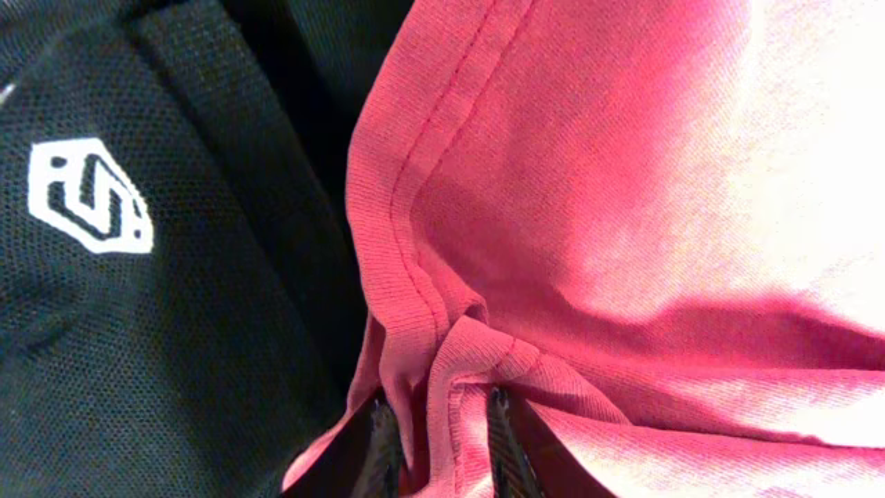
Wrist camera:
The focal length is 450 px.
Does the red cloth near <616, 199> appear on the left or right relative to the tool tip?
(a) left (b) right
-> b
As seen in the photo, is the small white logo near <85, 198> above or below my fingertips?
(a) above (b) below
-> a
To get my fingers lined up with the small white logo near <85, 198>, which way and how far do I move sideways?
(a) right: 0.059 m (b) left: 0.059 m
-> b
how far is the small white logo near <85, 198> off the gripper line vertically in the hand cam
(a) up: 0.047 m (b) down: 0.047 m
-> a
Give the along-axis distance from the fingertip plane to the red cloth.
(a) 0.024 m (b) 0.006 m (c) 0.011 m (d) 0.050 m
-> a
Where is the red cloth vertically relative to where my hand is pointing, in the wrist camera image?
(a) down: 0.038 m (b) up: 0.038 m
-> b
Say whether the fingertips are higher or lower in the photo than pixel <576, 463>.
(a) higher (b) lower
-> a
